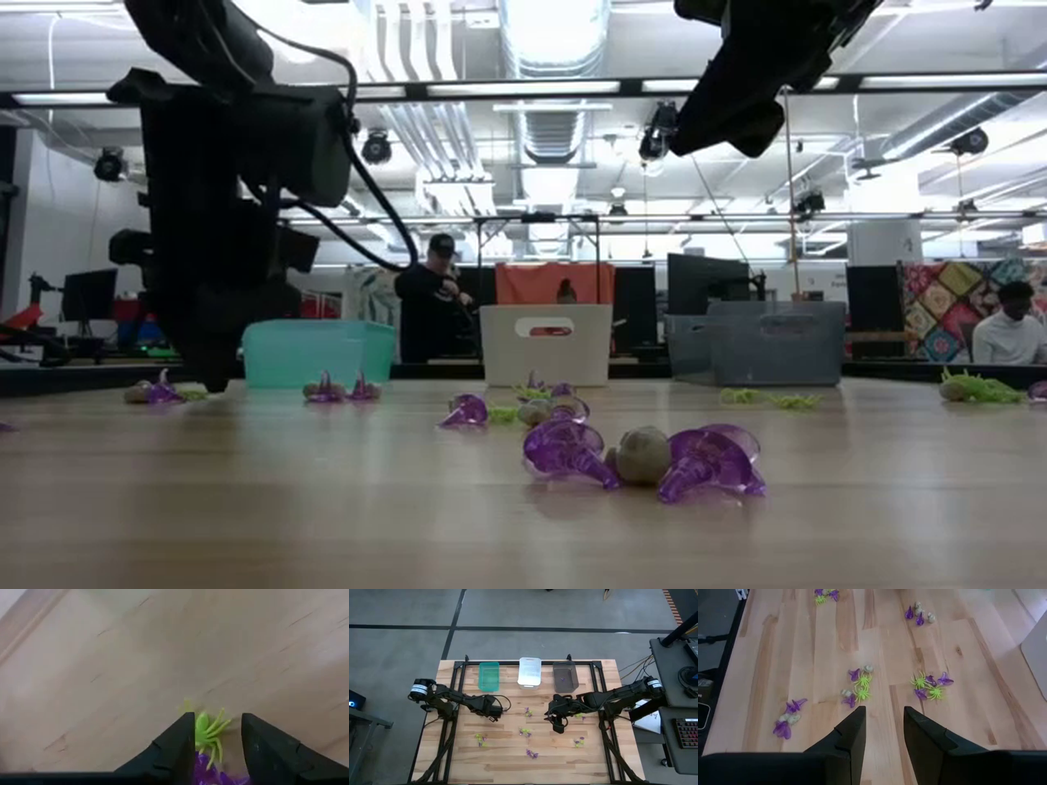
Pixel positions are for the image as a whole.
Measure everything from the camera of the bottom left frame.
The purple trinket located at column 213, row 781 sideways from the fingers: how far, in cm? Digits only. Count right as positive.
-0.2
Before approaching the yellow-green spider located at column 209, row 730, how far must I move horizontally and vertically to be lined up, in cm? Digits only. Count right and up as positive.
-0.4, -0.8
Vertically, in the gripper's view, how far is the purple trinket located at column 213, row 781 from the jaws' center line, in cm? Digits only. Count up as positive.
-3.4
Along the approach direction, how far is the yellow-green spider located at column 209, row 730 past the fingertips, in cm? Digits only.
0.7
